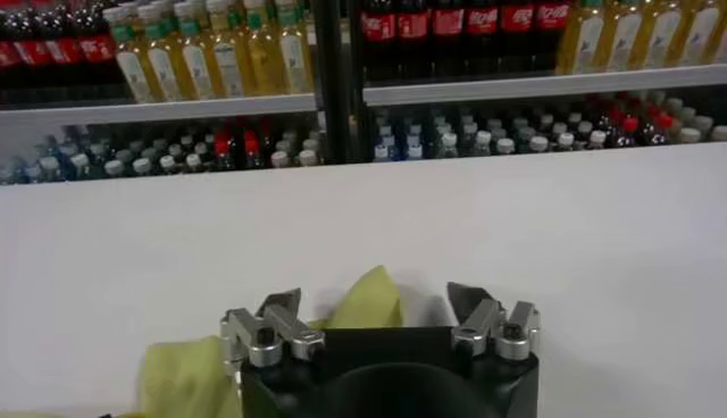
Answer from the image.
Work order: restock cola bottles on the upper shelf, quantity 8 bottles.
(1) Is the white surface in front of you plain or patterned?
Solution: Plain
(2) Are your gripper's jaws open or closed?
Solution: Your gripper's jaws are open, with a gap between them.
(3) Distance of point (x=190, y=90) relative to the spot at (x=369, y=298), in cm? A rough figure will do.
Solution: 82 cm
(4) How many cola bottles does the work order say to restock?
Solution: The work order says to restock 8 bottles.
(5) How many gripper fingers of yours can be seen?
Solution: Two fingers
